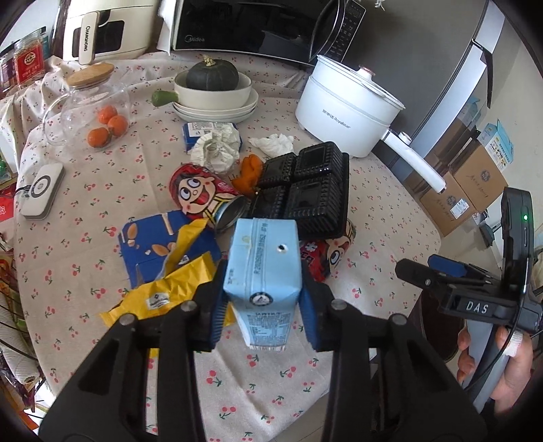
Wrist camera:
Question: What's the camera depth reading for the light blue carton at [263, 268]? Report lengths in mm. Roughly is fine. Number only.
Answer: 102

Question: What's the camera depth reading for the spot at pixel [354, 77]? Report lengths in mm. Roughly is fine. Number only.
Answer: 299

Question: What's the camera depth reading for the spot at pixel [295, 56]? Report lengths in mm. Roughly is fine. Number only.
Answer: 415

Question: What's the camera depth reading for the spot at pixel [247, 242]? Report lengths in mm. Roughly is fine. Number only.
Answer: 114

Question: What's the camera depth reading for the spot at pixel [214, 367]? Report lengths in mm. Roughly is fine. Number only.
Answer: 156

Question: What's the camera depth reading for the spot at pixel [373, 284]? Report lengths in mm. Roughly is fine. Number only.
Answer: 249

